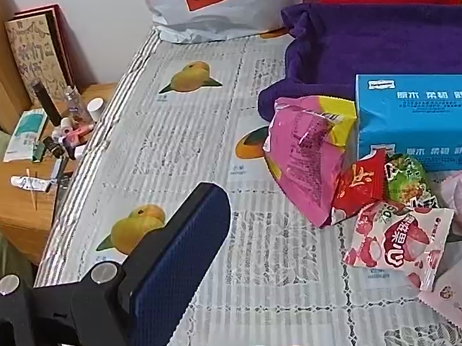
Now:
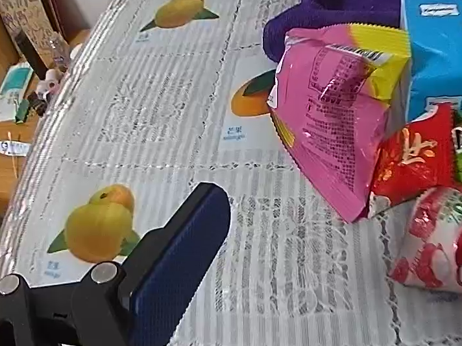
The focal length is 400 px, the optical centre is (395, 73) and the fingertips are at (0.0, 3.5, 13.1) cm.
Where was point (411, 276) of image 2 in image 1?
[357, 260]
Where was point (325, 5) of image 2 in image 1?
[303, 80]
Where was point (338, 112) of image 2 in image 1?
[310, 153]
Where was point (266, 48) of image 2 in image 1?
[260, 111]
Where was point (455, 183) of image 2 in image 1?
[385, 198]
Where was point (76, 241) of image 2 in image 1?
[120, 242]
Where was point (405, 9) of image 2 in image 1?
[358, 84]
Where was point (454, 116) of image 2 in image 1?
[386, 157]
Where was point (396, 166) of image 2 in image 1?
[347, 188]
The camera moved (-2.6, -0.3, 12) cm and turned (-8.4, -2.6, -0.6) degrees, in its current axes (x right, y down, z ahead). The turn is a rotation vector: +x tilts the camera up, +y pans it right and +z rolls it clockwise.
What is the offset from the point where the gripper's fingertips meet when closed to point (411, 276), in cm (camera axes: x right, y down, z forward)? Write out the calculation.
Match in image 1: (357, 260)
Lens distortion: noticeable, but triangulation still works here
Without the rotation = (357, 260) rotated by (8.4, 2.6, 0.6) degrees = (375, 192)
Shift in y = 192 − 276 = -84 px
Pixels from centre = 192 − 73 = 119 px
Depth = (focal length × move down − pixels from centre × move ahead) / shift = (400 × (-0.3) − 119 × 12) / (-84) = (-120 − 1428) / (-84) = -1548 / (-84) = 18.4 cm
Right of the camera ≈ 0.8 cm
Down from the camera ≈ 10.3 cm
Offset = (right, down, depth) − fingertips = (0.8, 10.3, 18.4) − (0.0, 3.5, 13.1) = (0.8, 6.8, 5.3) cm
Is that point where the fingertips would close? no
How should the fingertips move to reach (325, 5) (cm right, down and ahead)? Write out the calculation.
Match in image 1: (303, 80)
Lens distortion: too large to triangulate
Estimated depth ≈ 33.5 cm
Right of the camera ≈ -6.0 cm
Down from the camera ≈ -5.8 cm
Offset = (right, down, depth) − fingertips = (-6.0, -5.8, 33.5) − (0.0, 3.5, 13.1) = (-6.0, -9.3, 20.4) cm
Is that point where the fingertips would close? no
